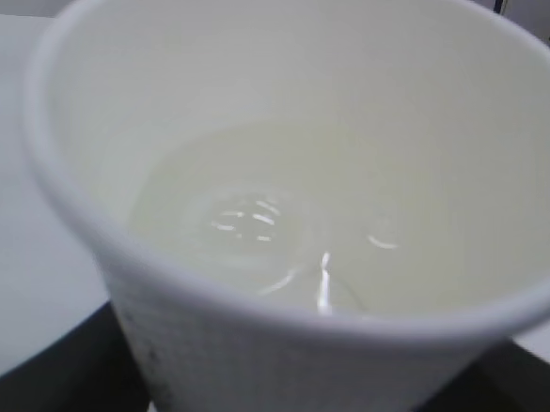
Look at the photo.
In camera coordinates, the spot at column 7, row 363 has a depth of 21.2 cm.
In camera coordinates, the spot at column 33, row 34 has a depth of 49.4 cm.
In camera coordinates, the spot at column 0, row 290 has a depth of 24.2 cm.
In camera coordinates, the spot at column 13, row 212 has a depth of 28.5 cm.
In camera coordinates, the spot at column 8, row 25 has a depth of 51.1 cm.
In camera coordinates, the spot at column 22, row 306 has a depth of 23.5 cm.
